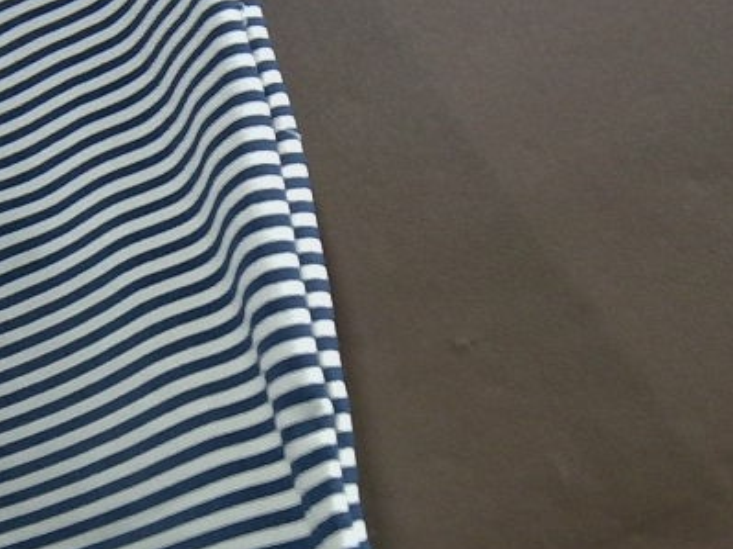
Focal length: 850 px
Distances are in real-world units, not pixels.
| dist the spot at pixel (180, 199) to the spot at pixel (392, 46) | 6.7 centimeters |
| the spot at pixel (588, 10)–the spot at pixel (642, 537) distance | 12.6 centimeters |
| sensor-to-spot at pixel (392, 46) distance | 22.1 centimeters |
